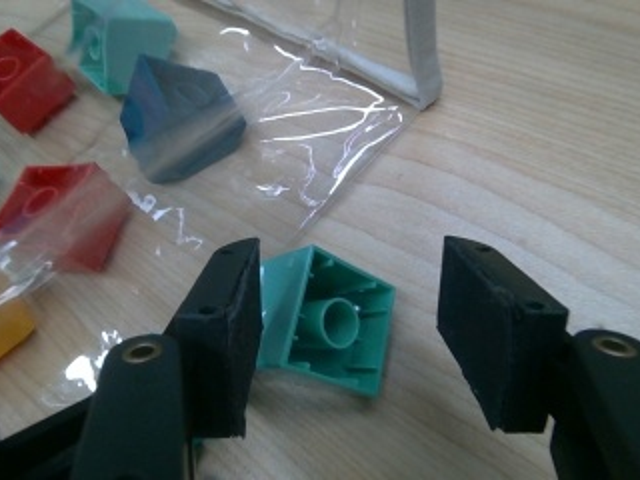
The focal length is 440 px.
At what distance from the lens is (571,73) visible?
0.520 ft

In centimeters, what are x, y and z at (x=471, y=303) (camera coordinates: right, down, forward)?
(2.9, 1.2, 8.5)

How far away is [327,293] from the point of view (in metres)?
0.124

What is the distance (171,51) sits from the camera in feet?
0.653

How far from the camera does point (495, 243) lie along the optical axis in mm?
136

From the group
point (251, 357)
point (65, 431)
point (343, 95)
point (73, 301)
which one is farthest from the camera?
point (343, 95)

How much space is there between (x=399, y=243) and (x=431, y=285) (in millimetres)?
17

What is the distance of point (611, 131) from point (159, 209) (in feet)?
0.527

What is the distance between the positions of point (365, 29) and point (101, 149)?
12.3cm

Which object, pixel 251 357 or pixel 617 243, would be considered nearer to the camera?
pixel 251 357

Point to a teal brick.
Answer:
(327, 325)

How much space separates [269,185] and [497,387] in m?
0.107

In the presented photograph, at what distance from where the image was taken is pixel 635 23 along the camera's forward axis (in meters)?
0.164

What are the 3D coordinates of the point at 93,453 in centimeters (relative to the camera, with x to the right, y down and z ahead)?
(-2.6, 2.4, 4.8)

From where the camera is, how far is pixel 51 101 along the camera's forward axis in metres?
0.186

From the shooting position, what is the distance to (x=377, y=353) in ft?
0.390

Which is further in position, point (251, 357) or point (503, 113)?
point (503, 113)

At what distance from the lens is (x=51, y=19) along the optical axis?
0.745ft
